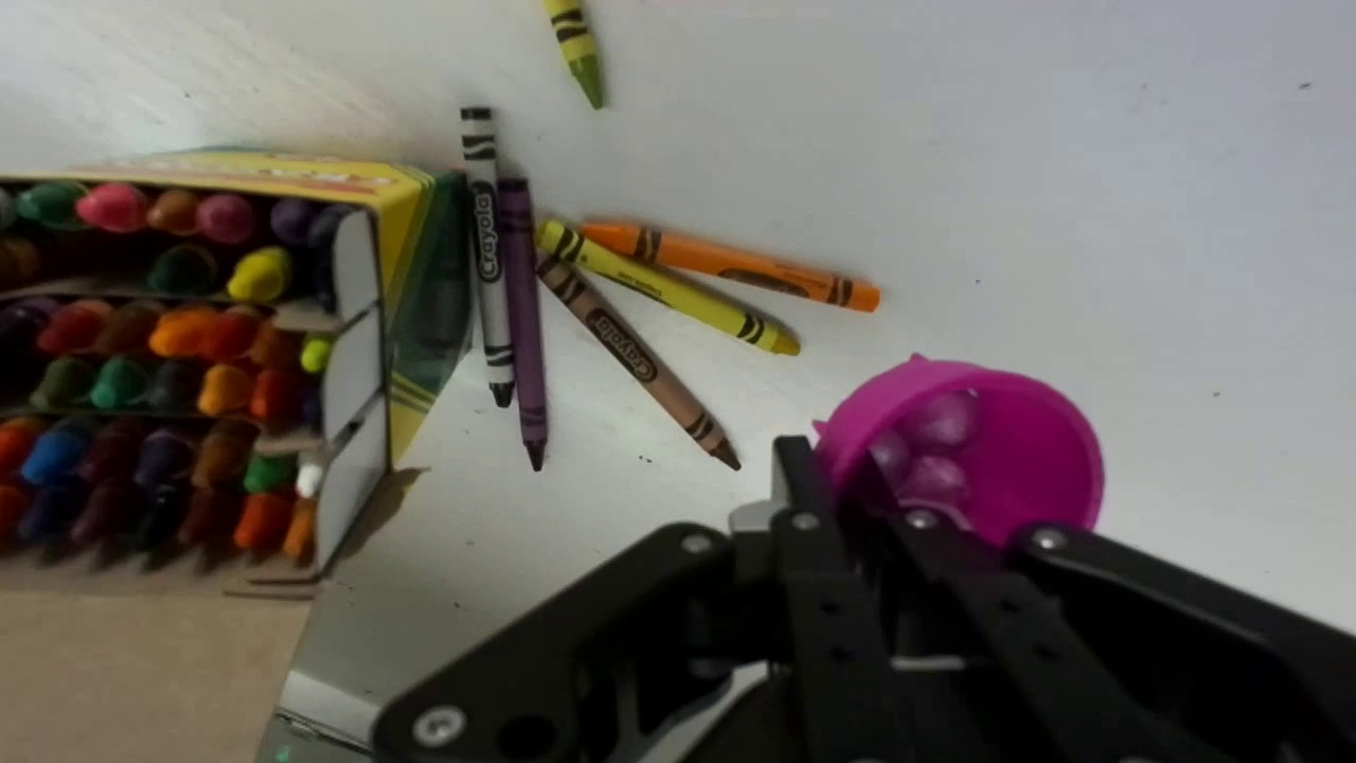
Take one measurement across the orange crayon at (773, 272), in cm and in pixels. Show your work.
Actual size ≈ 9.4 cm
Edges: (577, 227), (880, 297)
Size in the image = √((880 - 577)² + (297 - 227)²) = 311 px
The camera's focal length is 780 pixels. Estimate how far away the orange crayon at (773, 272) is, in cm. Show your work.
Depth = focal length × actual size / size in the image = 780 × 9.4 / 311 = 23.6 cm
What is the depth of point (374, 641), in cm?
28.1
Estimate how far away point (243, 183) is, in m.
0.148
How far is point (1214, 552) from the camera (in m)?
0.283
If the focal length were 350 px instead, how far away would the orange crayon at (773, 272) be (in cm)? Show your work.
Depth = focal length × actual size / size in the image = 350 × 9.4 / 311 = 10.6 cm
